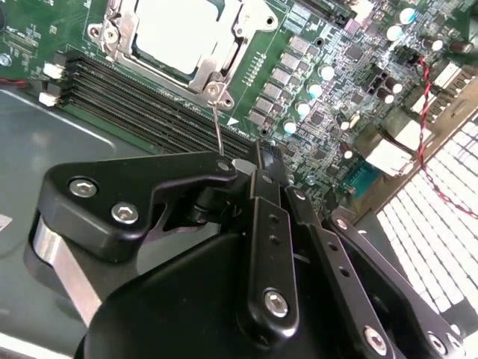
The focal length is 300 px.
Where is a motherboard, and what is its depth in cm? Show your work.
Location: (316, 78)
Endpoints: (45, 104), (449, 104)
Size in the image = 449 - 45 = 404 px
Physical size ≈ 25.3 cm
Distance = focal length * physical size / size in the image = 300 * 25.3 / 404 = 18.8 cm
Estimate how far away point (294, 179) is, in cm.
22.5
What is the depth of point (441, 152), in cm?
16.3
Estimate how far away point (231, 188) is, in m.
0.11
